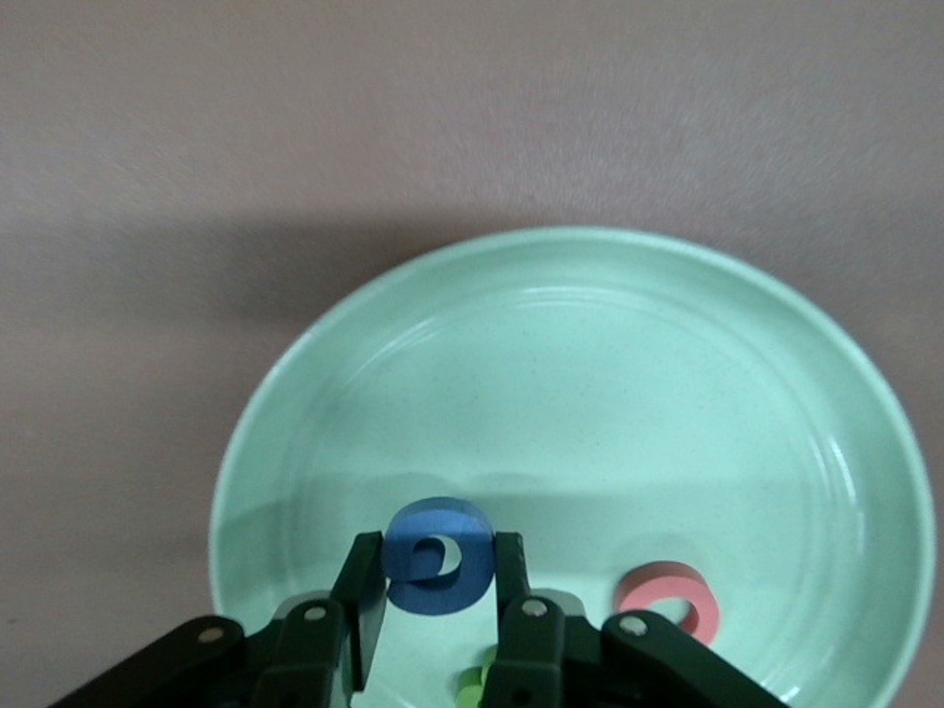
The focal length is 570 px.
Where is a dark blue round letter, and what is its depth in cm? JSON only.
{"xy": [437, 558], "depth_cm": 14.9}
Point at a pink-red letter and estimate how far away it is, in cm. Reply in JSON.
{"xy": [670, 590], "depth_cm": 17.6}
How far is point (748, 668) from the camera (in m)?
0.183
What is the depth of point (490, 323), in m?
0.164
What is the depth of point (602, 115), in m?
0.155
